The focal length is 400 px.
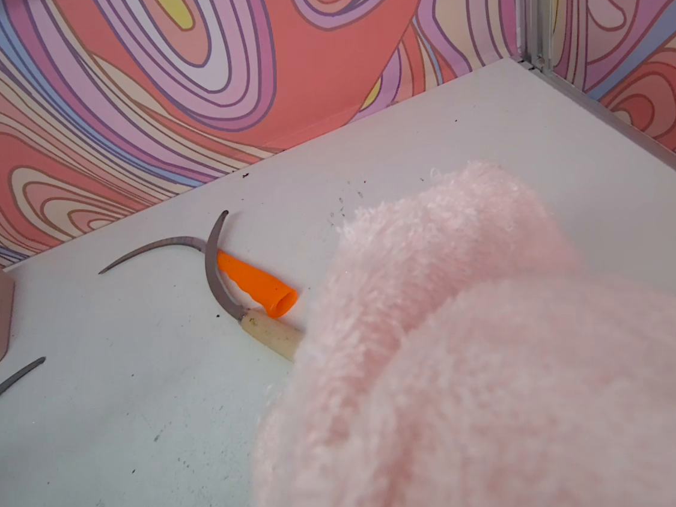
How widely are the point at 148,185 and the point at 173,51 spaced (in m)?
0.193

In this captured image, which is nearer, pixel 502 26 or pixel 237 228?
pixel 237 228

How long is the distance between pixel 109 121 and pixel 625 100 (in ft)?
2.207

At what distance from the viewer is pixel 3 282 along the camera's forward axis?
1.908 feet

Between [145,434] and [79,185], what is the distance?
0.412m

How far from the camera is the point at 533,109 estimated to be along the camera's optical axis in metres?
0.462

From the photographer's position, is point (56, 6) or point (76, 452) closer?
point (76, 452)

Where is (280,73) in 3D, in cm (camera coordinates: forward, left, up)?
(57.1, 7.8, 23.7)

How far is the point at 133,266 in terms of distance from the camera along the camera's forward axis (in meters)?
0.539

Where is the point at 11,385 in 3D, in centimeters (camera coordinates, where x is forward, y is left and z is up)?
(47.0, 33.8, -12.8)

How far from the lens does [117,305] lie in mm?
498

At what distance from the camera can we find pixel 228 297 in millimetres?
428

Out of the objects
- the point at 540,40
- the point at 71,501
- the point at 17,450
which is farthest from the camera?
the point at 540,40

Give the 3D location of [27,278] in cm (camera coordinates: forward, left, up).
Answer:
(61.0, 42.2, -3.0)

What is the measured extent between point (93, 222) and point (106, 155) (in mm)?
112

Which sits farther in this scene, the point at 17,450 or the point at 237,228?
the point at 237,228

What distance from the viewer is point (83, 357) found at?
45.7 cm

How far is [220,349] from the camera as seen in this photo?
0.397 m

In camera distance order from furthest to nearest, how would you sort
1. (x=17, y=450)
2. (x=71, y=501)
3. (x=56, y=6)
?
(x=56, y=6) > (x=17, y=450) > (x=71, y=501)

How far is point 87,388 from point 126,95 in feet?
1.150

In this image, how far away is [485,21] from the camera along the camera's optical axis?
0.557 m

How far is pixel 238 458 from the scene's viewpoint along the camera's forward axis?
12.54 inches

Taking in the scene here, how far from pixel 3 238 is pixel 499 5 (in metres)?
0.801
